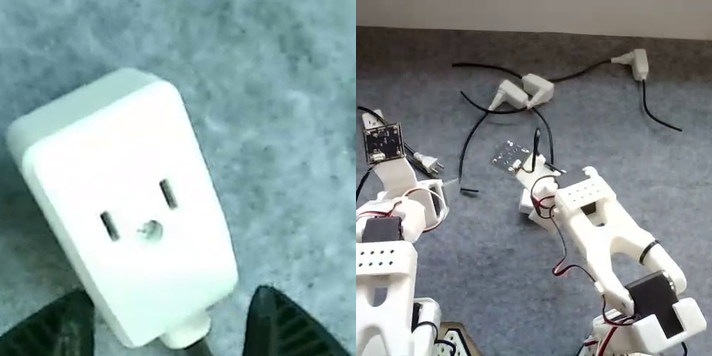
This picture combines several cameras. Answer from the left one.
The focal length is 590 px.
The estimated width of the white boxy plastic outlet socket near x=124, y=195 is 0.029m.
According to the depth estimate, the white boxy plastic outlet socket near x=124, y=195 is 0.105m from the camera.
